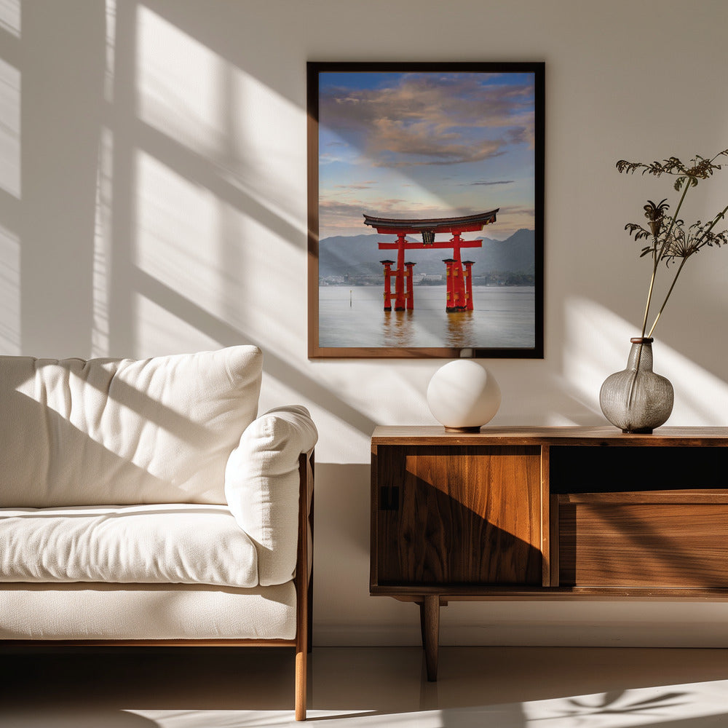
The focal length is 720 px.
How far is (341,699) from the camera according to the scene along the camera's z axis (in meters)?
1.99

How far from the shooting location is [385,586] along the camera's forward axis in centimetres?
207

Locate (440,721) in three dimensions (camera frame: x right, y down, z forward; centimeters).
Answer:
(19, 91, 185)

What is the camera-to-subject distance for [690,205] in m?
2.49

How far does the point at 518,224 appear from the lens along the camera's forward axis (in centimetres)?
251

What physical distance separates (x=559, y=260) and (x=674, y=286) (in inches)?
15.9

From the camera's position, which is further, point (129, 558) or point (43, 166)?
point (43, 166)

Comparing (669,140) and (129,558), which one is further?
(669,140)

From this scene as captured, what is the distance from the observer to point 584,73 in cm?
249

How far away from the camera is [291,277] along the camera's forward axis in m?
2.54

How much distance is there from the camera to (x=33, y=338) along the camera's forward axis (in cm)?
255

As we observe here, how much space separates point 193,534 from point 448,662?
39.7 inches

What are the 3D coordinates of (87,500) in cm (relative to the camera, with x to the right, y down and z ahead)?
(-82, 40, 214)

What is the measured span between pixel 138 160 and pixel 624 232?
67.2 inches

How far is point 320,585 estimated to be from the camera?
2504 mm

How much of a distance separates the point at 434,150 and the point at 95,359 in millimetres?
1330

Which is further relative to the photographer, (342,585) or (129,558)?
(342,585)

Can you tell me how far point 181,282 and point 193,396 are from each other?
0.54 metres

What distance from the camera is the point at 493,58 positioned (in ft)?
8.21

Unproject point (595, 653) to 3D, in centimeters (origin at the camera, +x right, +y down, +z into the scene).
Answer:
(77, 96, 240)

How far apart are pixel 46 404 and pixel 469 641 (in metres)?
1.58
